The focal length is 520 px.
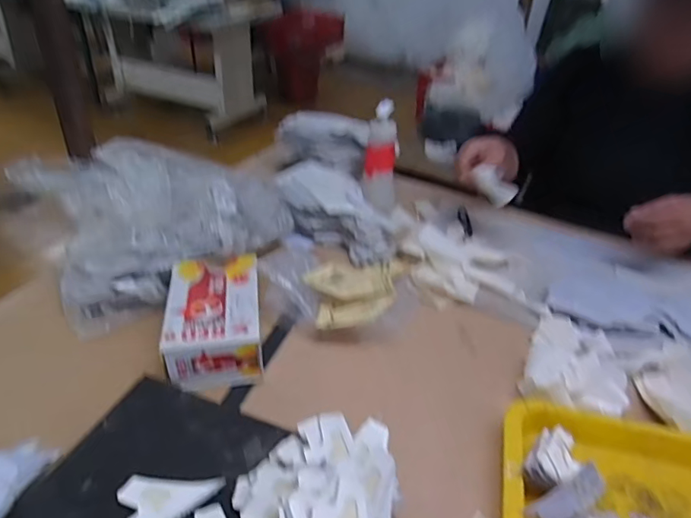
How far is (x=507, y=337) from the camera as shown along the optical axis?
2.271 feet

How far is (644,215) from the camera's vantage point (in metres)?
0.758

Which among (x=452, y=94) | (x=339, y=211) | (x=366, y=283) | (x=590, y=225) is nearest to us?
(x=366, y=283)

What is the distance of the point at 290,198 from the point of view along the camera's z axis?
81.8cm

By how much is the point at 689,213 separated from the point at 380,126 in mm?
481

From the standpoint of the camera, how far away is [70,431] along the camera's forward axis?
545 millimetres

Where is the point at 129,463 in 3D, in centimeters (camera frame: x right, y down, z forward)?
(-20.1, 19.1, 49.4)

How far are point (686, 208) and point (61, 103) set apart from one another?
34.93 inches

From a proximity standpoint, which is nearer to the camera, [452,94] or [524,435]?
[524,435]

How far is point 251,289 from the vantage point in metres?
0.639

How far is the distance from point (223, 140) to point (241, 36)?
0.543 metres

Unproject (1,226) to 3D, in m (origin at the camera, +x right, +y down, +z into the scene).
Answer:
(-1.289, -0.121, 1.991)

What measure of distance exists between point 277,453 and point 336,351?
186 millimetres

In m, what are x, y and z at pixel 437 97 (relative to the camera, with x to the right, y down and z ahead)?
(0.450, -0.789, 2.551)

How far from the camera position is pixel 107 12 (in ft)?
7.964

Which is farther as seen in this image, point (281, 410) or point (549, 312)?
point (549, 312)

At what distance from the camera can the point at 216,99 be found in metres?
2.618

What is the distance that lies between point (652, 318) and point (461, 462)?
37.6 cm

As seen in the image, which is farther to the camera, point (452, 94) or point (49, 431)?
point (452, 94)

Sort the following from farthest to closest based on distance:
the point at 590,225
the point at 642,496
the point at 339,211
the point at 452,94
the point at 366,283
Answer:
the point at 452,94 → the point at 590,225 → the point at 339,211 → the point at 366,283 → the point at 642,496

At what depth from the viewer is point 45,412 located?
55.4 centimetres

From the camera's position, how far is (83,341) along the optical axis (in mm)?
633

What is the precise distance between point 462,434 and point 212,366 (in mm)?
285
